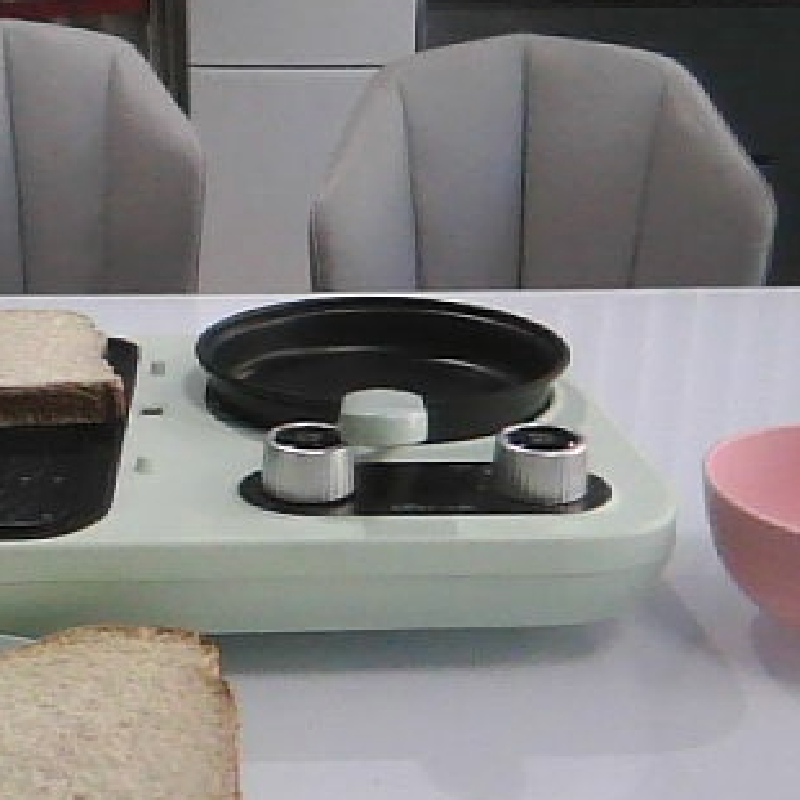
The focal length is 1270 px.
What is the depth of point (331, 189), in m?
1.338
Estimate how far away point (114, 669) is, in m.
0.398
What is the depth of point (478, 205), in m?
1.404
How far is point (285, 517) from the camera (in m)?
0.443
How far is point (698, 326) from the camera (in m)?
0.904
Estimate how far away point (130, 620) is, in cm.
43.4
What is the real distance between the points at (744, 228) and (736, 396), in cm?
61.5
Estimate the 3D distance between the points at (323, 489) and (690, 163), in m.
1.059
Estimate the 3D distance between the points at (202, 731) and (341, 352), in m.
0.324
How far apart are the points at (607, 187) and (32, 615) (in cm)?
114.1
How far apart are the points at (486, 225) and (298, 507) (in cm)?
104.4
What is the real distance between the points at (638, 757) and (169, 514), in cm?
17.8
